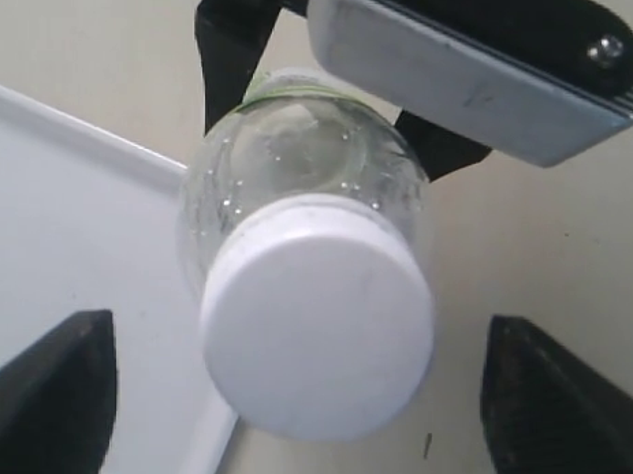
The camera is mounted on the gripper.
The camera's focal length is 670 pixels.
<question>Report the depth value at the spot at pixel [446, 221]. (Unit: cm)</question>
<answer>32.9 cm</answer>
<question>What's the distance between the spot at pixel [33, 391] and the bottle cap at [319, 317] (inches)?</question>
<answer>1.7 in</answer>
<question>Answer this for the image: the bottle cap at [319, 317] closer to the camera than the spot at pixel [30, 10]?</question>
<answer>yes</answer>
